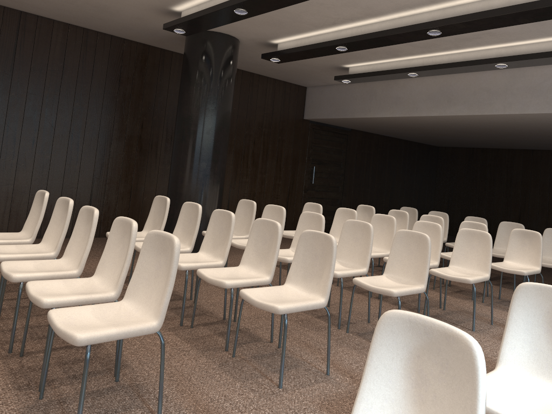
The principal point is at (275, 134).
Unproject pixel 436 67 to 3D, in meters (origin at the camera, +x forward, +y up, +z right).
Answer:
(6.56, 0.92, 2.23)

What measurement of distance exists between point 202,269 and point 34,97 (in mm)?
4419

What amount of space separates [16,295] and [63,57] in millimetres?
3897

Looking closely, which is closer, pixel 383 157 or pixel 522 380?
pixel 522 380

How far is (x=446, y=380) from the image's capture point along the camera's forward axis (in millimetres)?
1395

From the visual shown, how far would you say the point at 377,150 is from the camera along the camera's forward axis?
11809mm

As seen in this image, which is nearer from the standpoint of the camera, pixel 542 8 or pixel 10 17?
pixel 542 8

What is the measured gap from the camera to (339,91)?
9.46 metres

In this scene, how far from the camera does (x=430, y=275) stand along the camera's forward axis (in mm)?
4810

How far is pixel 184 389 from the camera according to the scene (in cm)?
272

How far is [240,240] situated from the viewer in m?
5.42

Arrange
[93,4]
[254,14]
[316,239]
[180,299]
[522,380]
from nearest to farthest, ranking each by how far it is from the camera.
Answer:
[522,380] < [316,239] < [180,299] < [254,14] < [93,4]

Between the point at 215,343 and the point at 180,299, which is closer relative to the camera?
the point at 215,343

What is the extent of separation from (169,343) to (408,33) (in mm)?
3818

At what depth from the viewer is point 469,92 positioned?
7377 mm

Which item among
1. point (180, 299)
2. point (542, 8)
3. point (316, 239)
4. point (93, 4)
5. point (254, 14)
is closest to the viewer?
point (316, 239)

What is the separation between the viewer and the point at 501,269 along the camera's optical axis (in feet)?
17.8

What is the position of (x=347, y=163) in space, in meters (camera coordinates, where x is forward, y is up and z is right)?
(11.07, -0.69, 1.69)

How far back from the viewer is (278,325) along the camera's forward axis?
4023 millimetres

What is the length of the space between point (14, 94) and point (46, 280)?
4.26m

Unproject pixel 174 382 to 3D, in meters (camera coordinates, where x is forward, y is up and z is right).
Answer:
(2.80, -1.47, -0.60)

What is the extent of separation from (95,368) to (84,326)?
764 millimetres

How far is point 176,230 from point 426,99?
4.95 metres
